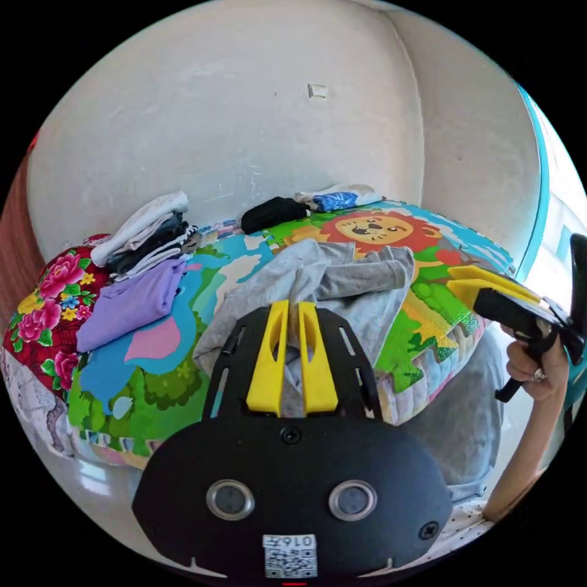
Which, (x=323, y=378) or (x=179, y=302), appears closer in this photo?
(x=323, y=378)

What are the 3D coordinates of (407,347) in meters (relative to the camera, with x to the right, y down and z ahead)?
(0.150, 0.066, 0.202)

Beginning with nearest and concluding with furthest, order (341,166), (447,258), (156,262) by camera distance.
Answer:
1. (447,258)
2. (156,262)
3. (341,166)

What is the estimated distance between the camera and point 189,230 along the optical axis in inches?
26.34

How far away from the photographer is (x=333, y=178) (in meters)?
0.976

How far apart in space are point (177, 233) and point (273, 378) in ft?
2.283

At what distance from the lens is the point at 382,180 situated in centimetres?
109.9

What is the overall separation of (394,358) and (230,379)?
0.674 feet

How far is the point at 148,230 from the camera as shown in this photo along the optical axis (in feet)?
1.466

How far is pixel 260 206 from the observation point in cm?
85.8

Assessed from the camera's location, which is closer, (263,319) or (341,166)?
(263,319)

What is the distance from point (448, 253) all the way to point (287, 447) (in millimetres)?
540

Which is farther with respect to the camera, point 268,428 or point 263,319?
point 263,319

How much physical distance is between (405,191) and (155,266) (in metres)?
1.920

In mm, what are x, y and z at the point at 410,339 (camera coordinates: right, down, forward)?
(160, 57, 209)

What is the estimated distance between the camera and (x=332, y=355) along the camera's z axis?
80 millimetres

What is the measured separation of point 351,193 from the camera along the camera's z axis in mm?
768

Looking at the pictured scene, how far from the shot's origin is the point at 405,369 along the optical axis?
7.25 inches

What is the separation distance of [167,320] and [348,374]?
40.7 centimetres

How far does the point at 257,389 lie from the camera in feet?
0.213

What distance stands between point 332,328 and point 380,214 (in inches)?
29.05

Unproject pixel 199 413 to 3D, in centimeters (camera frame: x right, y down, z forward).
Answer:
(-13.0, 15.2, 17.6)

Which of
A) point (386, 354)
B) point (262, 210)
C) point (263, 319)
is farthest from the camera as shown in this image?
point (262, 210)
